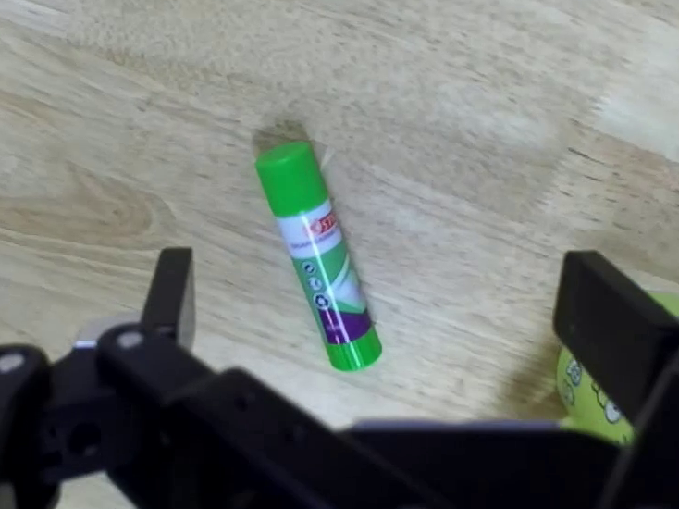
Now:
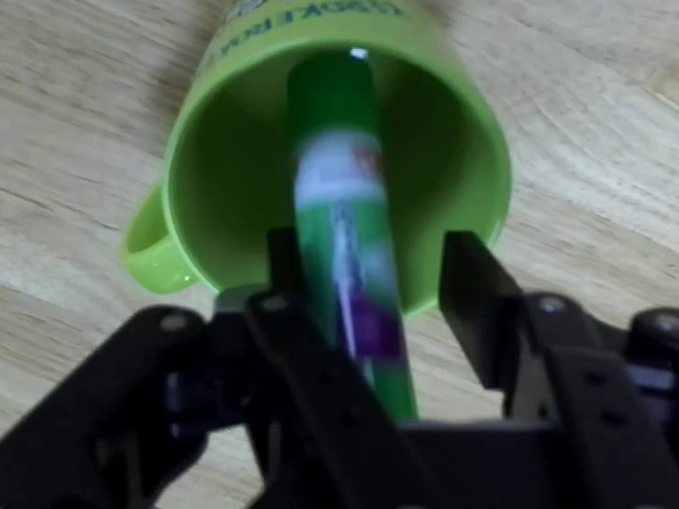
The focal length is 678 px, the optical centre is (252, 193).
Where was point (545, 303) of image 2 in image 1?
on the gripper
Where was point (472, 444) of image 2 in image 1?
on the gripper
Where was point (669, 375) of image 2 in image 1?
on the gripper
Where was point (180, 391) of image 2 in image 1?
on the gripper
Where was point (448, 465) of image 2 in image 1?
on the gripper
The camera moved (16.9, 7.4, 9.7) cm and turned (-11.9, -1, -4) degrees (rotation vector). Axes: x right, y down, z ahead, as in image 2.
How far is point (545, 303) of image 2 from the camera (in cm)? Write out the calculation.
Same point in image 1: it moves with the camera, so can't triangulate
Estimated depth ≈ 12.6 cm
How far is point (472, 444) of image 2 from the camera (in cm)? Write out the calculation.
Same point in image 1: it moves with the camera, so can't triangulate
Estimated depth ≈ 9.2 cm
